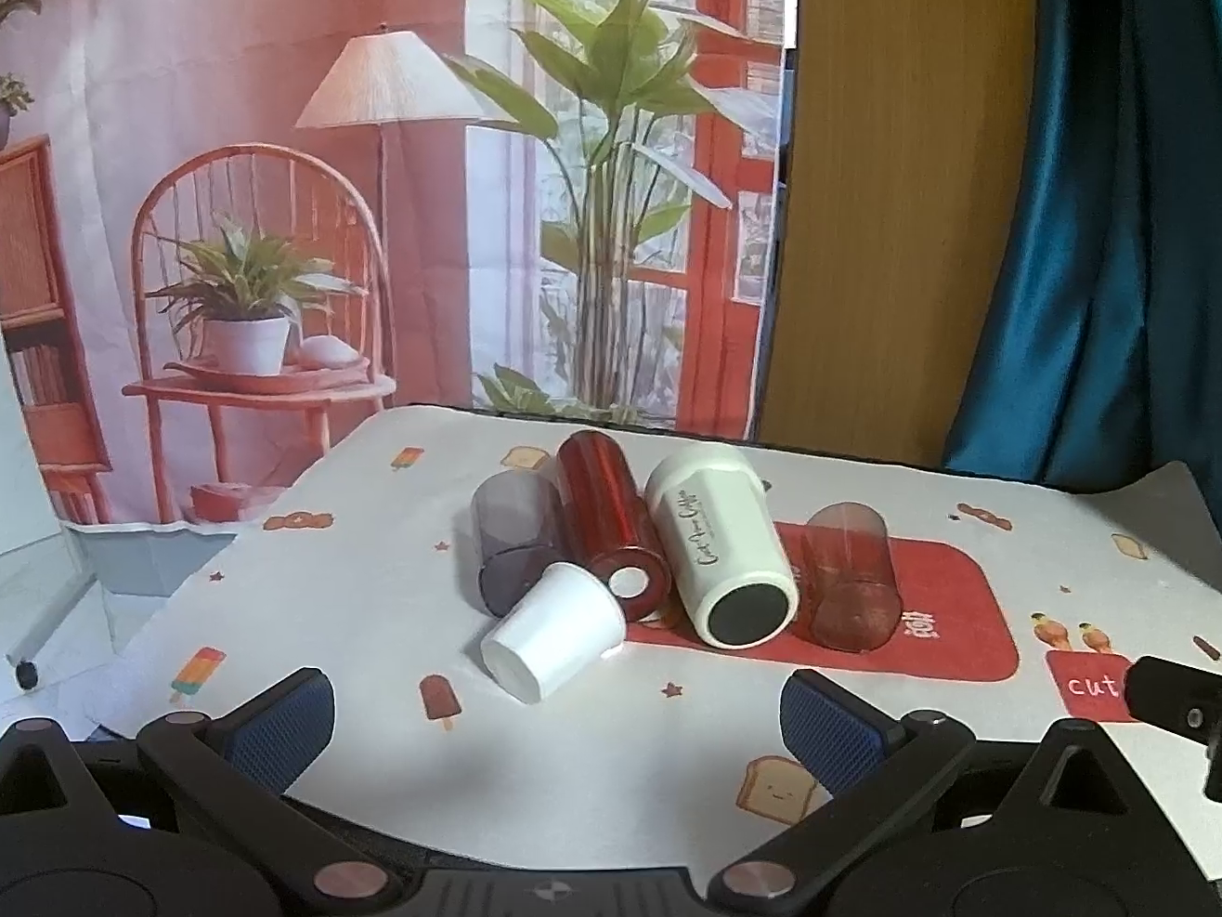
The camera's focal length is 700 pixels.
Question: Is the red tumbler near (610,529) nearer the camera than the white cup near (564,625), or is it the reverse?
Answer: white cup

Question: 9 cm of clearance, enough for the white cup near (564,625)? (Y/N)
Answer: Y.

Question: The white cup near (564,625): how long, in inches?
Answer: 3

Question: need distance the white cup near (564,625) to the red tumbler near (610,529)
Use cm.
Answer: 10

